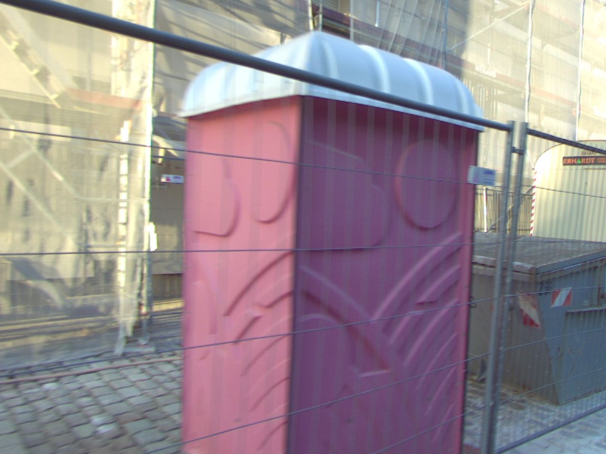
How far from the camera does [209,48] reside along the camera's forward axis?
5.41ft

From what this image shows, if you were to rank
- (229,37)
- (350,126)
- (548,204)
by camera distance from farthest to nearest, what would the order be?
(548,204) > (350,126) > (229,37)

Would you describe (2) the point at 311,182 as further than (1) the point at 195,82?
No

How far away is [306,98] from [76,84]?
373cm

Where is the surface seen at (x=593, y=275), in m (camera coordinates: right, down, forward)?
(2.47, 0.40, 4.28)

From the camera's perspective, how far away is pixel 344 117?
2.31m

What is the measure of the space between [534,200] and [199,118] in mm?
8996

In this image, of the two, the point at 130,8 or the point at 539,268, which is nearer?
the point at 130,8

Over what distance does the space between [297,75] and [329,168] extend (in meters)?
0.43

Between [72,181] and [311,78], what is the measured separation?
379 cm

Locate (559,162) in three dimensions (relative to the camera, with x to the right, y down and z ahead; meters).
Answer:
(5.07, -1.23, 9.95)

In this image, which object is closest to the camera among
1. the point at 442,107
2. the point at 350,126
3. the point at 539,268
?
the point at 350,126

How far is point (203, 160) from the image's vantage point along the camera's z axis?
2.93 meters

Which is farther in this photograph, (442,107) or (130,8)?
(442,107)

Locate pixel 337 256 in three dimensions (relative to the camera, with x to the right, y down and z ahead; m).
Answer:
(0.15, 0.13, 2.29)

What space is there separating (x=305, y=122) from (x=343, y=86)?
0.23m

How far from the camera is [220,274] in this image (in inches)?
108

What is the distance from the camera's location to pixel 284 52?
1.60 meters

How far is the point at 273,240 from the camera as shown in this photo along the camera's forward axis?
166cm

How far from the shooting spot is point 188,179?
2.97 meters

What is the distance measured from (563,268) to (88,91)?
14.7ft

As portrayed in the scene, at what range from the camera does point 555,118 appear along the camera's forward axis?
15.3 m

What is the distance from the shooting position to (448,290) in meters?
4.75
